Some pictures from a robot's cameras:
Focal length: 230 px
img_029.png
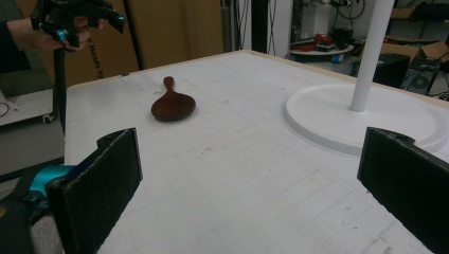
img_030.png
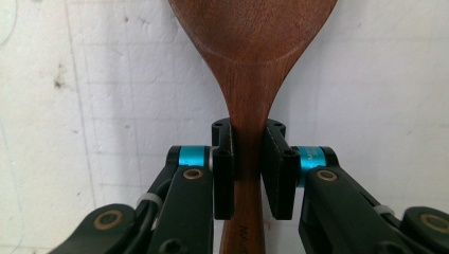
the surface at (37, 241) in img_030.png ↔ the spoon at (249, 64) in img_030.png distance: 0.176 m
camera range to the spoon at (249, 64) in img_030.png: 0.079 m
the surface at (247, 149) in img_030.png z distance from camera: 0.085 m
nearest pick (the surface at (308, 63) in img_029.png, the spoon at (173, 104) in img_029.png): The spoon at (173, 104) in img_029.png
